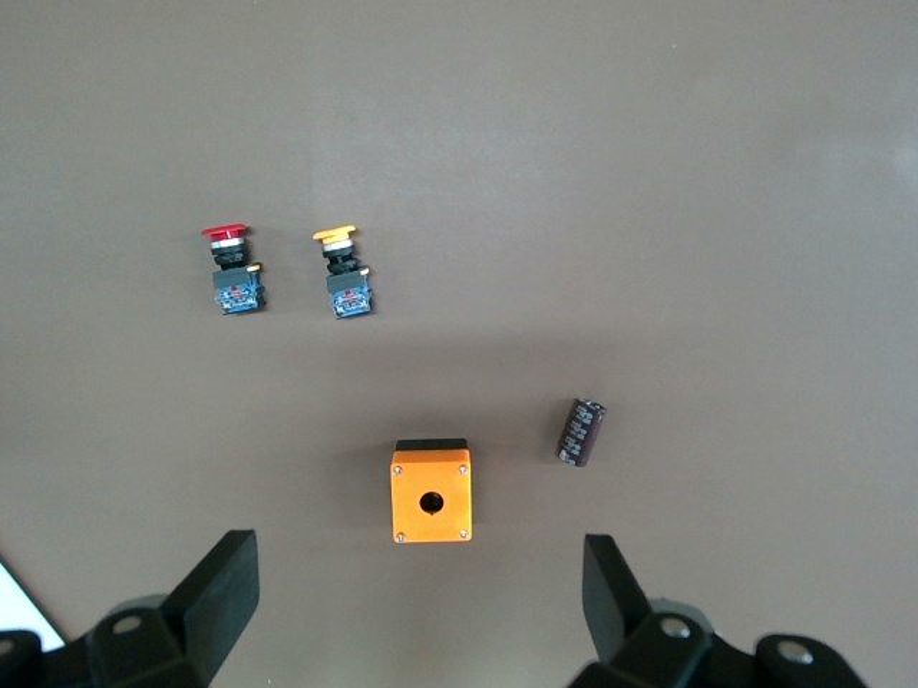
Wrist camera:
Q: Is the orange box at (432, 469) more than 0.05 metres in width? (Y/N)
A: Y.
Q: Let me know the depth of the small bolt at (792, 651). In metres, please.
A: 0.095 metres.
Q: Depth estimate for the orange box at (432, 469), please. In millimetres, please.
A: 499 millimetres.
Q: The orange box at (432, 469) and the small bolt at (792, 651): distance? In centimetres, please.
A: 41.7 centimetres.
